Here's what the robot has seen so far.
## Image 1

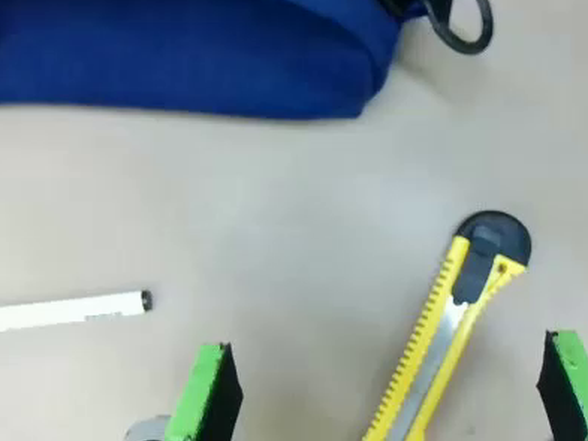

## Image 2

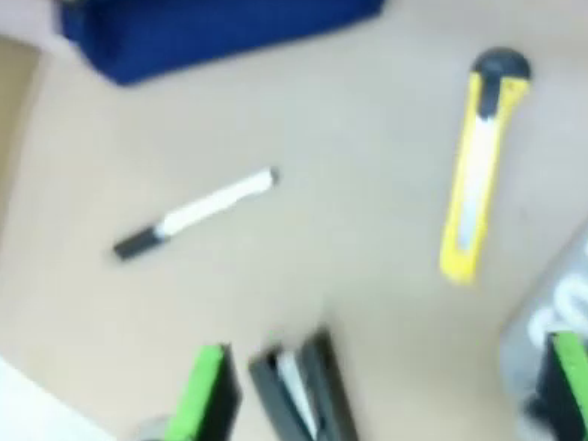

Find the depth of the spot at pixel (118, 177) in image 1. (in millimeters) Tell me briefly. Roughly 249 mm.
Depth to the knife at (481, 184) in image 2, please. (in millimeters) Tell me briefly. Maybe 321 mm.
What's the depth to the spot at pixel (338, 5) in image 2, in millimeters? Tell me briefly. About 306 mm from the camera.
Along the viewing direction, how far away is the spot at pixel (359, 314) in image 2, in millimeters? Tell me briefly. About 351 mm from the camera.
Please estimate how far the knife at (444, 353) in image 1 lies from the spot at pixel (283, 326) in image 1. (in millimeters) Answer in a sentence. My estimate is 75 mm.
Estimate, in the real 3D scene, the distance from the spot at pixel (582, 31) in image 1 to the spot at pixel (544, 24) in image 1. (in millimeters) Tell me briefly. Close to 24 mm.
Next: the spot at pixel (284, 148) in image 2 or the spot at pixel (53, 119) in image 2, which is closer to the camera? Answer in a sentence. The closer one is the spot at pixel (284, 148) in image 2.
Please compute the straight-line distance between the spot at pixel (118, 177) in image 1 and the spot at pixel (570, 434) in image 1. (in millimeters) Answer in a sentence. The distance is about 215 mm.
